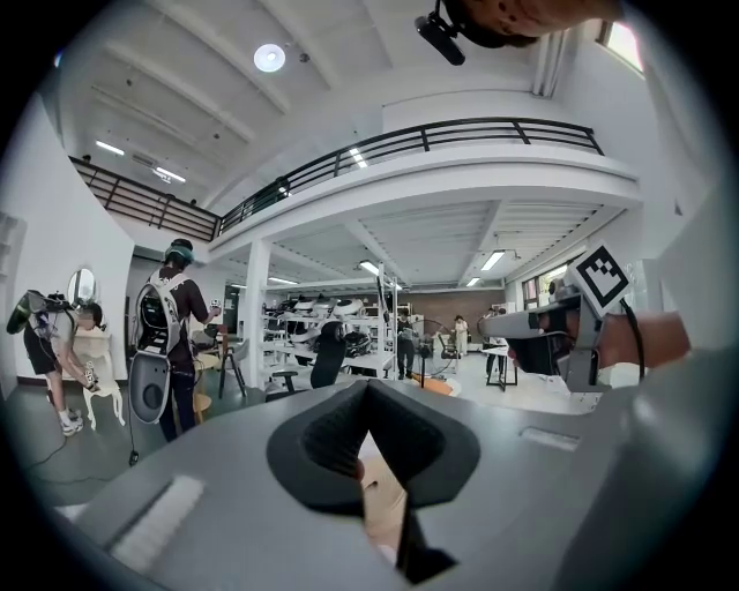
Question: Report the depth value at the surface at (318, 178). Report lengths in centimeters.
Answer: 237.6

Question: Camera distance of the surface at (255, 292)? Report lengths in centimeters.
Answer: 236.0

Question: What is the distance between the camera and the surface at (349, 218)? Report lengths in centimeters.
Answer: 201.0

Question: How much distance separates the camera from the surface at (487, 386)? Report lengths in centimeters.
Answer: 298.5

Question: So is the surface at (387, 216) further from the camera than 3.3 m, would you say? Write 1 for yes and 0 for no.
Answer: 0

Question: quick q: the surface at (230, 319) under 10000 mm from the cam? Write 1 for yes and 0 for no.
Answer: 1

